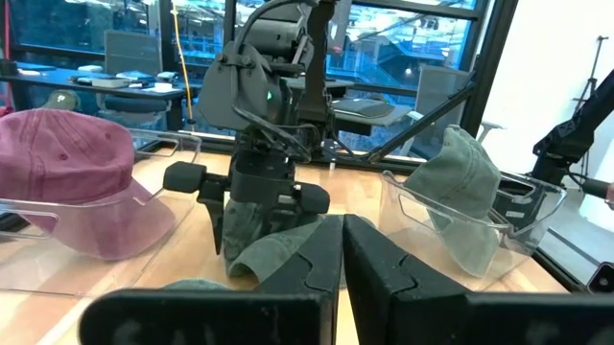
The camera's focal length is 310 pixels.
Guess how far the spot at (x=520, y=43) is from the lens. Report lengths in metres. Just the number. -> 2.355
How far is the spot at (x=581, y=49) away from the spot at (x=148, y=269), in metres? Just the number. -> 3.251
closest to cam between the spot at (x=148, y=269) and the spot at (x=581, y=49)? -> spot at (x=148, y=269)
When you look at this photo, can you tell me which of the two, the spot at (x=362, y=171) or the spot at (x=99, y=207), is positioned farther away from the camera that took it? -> spot at (x=362, y=171)
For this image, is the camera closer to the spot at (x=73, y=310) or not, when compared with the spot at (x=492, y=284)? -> Yes.
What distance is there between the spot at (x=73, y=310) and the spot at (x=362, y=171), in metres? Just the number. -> 0.603
